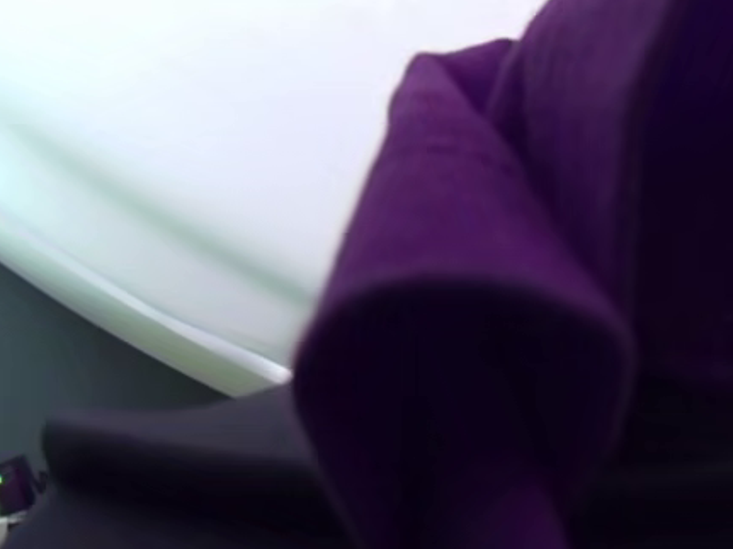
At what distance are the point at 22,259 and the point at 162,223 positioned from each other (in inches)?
34.24

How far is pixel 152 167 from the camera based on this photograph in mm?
666

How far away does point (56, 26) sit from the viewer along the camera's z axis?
1.617 feet

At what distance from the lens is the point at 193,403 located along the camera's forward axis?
1.800 m

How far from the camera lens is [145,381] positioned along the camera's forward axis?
1.738 metres

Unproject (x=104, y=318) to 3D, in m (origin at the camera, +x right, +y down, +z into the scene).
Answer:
(-0.756, 0.146, 1.561)

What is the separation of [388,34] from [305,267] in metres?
0.429

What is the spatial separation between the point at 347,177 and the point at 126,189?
1.224 ft

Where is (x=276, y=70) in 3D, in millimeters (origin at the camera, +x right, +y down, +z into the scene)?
(-76, -159, 445)

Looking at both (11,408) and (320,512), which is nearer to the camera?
(320,512)

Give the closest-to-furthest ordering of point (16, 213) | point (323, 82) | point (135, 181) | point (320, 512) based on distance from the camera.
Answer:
point (320, 512) < point (323, 82) < point (135, 181) < point (16, 213)

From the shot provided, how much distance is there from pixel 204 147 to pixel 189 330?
78.3 cm

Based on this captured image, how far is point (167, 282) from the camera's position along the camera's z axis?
1.041 metres

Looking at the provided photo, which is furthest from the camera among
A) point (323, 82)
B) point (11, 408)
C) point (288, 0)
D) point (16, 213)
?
point (11, 408)

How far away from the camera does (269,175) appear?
0.589 m

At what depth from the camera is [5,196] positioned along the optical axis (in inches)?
39.50

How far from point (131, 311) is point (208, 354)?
8.52 inches

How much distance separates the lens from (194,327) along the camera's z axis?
4.089 feet

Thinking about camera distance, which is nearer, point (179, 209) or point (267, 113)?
point (267, 113)

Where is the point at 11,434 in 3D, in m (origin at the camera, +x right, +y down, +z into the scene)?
(-1.088, 0.511, 1.481)

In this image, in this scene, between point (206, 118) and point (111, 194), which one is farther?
point (111, 194)

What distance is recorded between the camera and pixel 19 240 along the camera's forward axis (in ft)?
4.049
